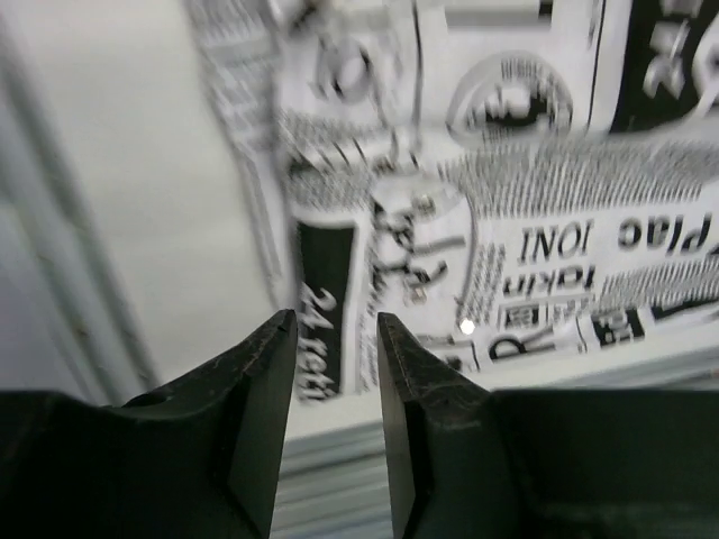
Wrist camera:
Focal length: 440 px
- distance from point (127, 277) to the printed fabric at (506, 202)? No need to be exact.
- 0.18 meters.
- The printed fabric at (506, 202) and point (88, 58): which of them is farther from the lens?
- The printed fabric at (506, 202).
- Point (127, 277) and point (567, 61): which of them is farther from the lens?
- Point (127, 277).
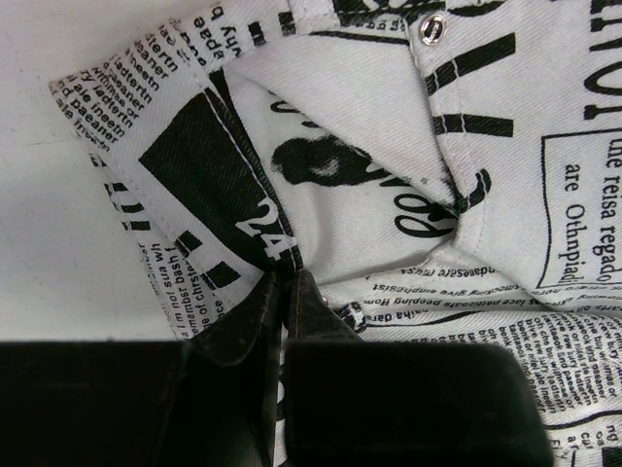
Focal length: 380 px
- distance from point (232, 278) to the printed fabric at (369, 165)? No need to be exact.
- 0.07 meters.
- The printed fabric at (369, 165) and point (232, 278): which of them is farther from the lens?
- Point (232, 278).
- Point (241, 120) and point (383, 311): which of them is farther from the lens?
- Point (383, 311).
